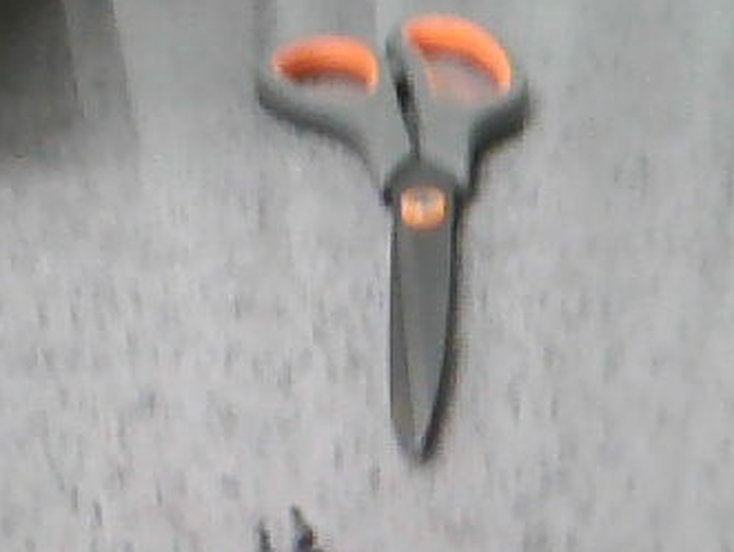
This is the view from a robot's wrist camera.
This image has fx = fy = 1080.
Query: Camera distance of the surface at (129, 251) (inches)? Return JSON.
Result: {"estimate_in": 10.6}
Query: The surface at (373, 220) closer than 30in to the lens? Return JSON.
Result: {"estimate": true}
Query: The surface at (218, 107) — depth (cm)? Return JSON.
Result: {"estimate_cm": 34.3}
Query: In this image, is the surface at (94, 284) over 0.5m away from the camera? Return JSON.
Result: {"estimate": false}
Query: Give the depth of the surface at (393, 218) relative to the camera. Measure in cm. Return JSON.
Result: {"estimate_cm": 27.2}
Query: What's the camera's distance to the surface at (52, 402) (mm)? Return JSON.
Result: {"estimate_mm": 220}
